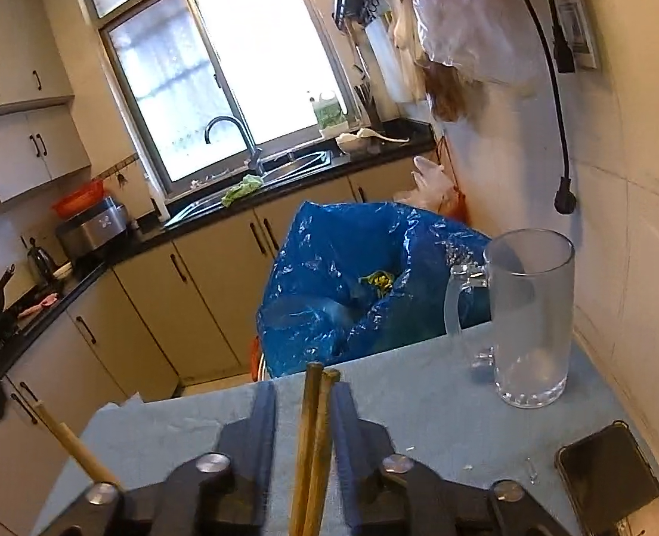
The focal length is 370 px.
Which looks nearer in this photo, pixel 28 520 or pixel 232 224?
pixel 28 520

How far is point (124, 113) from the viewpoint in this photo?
1.644 m

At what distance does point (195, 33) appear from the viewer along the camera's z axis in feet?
5.217

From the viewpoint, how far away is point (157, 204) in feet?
5.261

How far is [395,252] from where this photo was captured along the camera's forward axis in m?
0.689

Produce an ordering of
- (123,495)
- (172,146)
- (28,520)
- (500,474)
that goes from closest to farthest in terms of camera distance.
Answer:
(123,495)
(500,474)
(28,520)
(172,146)

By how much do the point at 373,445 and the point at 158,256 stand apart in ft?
4.901

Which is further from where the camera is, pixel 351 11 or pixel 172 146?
pixel 172 146

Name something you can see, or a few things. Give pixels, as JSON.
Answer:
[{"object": "tall frosted glass mug", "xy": [530, 319]}, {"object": "phone", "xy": [622, 505]}]

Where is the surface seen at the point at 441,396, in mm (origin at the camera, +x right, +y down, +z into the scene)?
(117, 130, 350)

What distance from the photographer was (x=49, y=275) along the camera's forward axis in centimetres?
138.8

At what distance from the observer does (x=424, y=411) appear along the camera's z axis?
1.110 ft

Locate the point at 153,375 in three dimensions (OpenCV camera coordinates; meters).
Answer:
(-0.805, 0.488, 1.493)

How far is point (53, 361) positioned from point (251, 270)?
0.836 m

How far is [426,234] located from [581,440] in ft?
1.344

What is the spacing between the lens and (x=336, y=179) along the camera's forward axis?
126.8cm

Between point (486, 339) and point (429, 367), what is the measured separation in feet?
0.260

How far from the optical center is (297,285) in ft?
2.177
